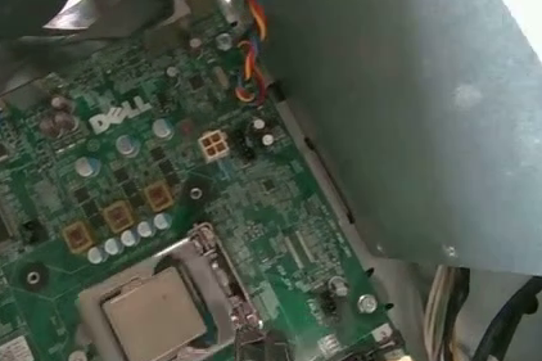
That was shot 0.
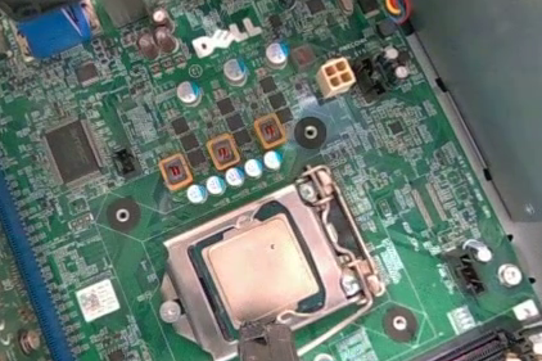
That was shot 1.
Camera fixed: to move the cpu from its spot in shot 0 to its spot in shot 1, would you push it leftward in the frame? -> no
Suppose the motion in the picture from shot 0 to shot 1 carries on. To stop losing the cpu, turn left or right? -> right
